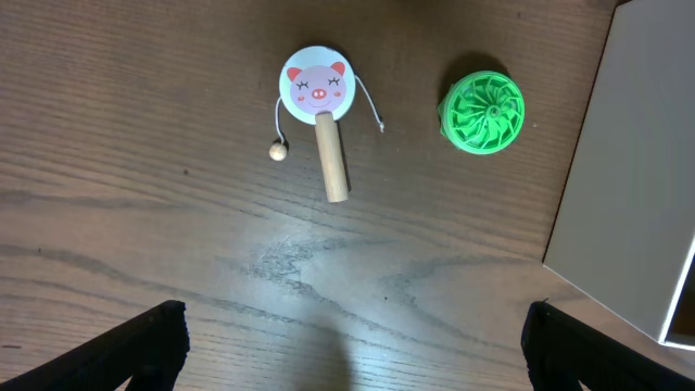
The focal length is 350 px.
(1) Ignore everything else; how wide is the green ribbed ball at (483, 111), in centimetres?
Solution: 5.2 cm.
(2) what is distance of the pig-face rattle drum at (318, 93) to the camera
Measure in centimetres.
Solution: 23.0 cm.
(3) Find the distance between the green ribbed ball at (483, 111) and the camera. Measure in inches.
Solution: 8.5 in.
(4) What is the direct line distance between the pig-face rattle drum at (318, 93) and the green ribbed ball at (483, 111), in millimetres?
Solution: 105 mm.
